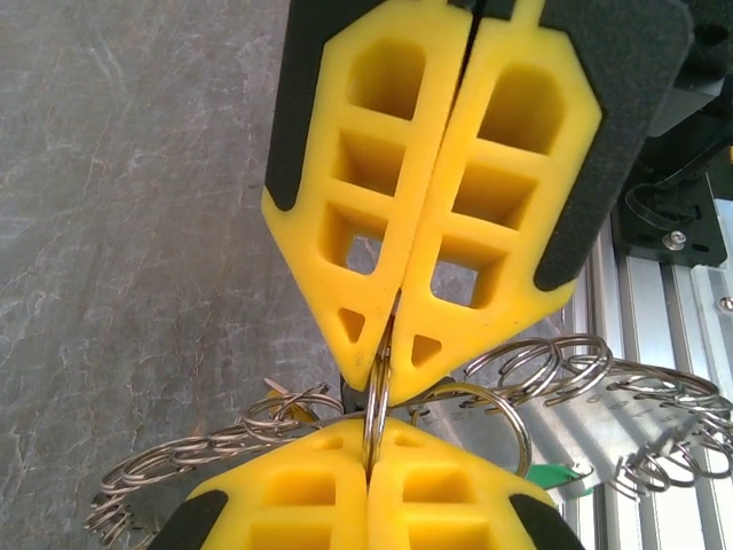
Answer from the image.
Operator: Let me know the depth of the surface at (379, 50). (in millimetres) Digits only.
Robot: 65
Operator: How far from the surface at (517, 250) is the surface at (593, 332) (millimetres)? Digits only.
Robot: 243
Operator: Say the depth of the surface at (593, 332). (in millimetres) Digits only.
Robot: 275
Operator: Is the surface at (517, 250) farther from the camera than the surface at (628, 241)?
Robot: nope
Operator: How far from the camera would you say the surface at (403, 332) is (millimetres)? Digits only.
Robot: 76
